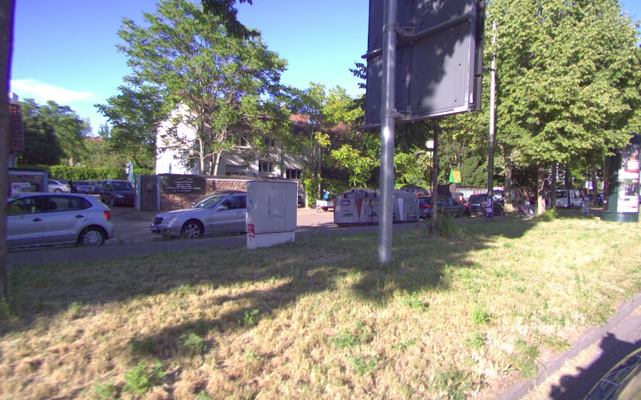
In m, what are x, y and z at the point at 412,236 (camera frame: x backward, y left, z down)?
(-9.94, -2.33, 0.89)

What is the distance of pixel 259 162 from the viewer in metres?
37.8

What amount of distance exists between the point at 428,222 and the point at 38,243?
9764 mm

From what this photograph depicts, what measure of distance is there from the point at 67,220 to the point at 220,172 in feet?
75.0

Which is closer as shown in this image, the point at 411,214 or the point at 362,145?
the point at 411,214

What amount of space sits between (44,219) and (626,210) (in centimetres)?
2507

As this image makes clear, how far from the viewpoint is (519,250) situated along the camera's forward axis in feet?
26.7

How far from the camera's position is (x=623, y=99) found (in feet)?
51.4

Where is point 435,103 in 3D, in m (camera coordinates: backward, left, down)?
(-6.23, -1.85, -1.51)

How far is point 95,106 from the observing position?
2359 centimetres

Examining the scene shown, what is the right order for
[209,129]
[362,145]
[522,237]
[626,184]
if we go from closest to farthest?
[522,237] → [626,184] → [209,129] → [362,145]

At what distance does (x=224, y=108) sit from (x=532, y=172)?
58523mm

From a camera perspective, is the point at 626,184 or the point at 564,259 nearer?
the point at 564,259

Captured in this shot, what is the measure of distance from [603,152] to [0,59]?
20356 mm

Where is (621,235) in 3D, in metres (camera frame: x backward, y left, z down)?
(-11.56, -8.75, 0.99)

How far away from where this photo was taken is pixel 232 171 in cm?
3256

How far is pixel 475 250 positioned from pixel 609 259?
246 cm

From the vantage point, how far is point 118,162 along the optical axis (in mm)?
63888

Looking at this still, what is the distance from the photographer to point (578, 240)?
1030 cm

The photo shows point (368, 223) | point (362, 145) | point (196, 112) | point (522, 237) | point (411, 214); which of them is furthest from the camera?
point (362, 145)

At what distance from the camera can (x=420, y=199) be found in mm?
18263

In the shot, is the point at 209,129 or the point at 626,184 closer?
the point at 626,184

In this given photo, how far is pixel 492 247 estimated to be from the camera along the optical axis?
330 inches
